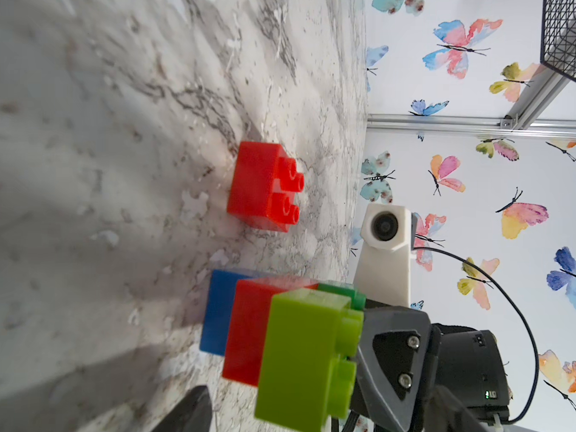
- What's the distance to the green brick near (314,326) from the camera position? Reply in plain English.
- 0.077 meters or so.
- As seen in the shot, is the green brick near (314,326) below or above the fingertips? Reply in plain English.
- The green brick near (314,326) appears above the fingertips in the shot.
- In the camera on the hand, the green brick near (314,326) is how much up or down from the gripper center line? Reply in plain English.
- 0.033 meters up.
